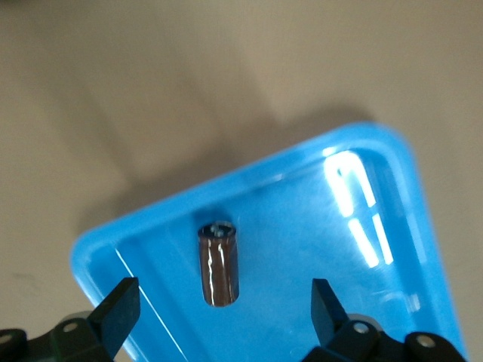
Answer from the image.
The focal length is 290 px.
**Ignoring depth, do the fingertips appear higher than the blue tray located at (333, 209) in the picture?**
no

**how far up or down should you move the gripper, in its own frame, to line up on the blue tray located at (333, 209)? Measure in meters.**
up: 0.038 m

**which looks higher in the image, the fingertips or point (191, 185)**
point (191, 185)

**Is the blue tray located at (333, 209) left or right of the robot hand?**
right

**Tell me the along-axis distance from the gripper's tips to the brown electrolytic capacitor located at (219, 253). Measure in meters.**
around 0.038 m

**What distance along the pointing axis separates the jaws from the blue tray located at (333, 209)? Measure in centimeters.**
around 6.3 cm

